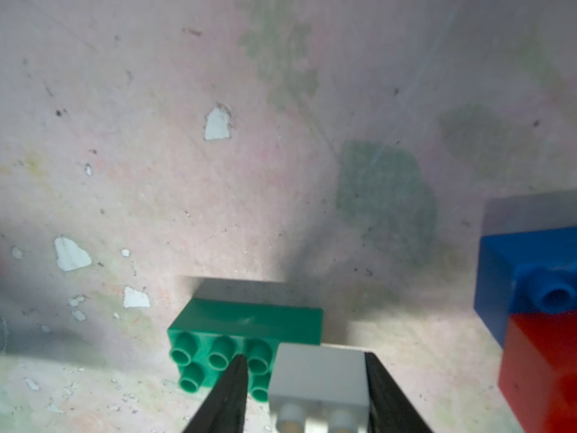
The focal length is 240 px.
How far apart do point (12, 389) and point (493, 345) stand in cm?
30.7

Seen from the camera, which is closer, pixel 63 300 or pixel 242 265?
pixel 242 265

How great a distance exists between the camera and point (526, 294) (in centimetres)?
7.0

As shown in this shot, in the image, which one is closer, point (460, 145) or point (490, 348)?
point (460, 145)

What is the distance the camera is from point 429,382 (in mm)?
113

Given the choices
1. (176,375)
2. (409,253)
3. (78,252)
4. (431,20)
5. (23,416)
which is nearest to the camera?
(431,20)

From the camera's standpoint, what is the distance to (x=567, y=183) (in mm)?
75

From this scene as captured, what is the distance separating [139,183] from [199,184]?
27 mm

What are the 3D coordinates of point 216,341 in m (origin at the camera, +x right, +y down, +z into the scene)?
(-0.030, 0.049, 0.103)

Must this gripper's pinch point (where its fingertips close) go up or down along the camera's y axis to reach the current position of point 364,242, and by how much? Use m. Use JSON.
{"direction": "up", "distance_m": 0.043}

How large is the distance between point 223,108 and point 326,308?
8.7cm

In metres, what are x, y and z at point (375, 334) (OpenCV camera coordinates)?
(0.040, 0.050, 0.108)

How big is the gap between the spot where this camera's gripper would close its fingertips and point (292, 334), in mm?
9

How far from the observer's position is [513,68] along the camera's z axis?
0.223ft

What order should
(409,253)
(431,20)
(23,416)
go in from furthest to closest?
(23,416), (409,253), (431,20)

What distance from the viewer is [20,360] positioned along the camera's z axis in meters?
0.17

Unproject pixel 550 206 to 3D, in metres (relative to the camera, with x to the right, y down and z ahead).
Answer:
(0.088, -0.003, 0.078)

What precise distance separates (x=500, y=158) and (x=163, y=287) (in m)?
0.15

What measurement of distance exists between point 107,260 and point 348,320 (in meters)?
0.12

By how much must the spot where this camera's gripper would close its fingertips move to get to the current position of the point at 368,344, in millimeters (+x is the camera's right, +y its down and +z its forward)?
(33, 3, 17)

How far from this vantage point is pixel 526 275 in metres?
0.07

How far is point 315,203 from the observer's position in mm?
92

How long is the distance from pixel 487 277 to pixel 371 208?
0.153ft

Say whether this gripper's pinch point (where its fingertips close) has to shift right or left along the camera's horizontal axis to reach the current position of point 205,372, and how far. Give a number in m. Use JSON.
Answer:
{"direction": "left", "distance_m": 0.042}

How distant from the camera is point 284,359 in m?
0.08

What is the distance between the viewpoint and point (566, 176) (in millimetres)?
74
